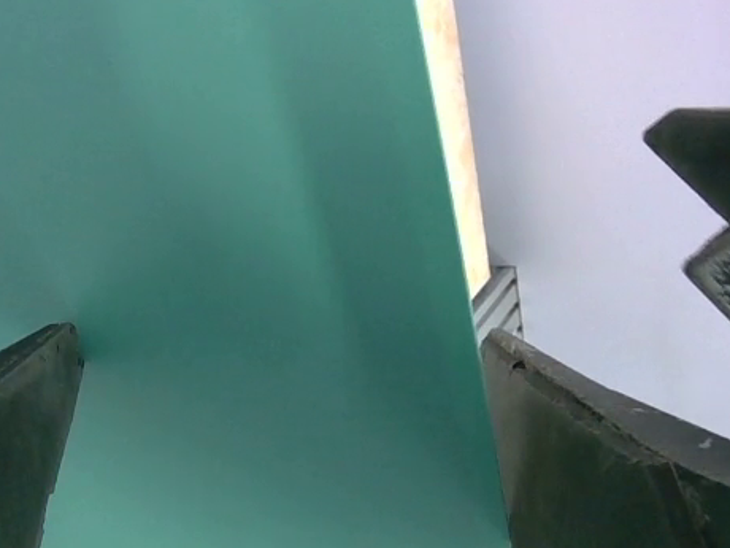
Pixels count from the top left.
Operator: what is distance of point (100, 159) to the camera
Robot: Looks like 12.4 cm.
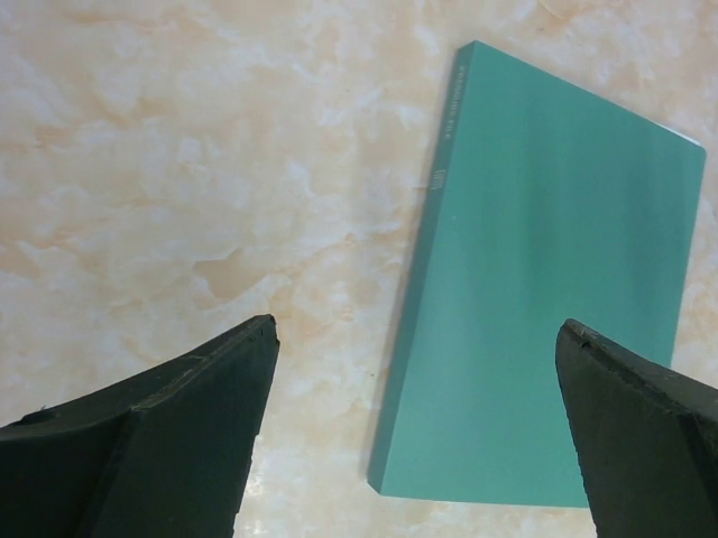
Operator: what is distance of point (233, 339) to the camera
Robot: Looks like 12.6 cm.
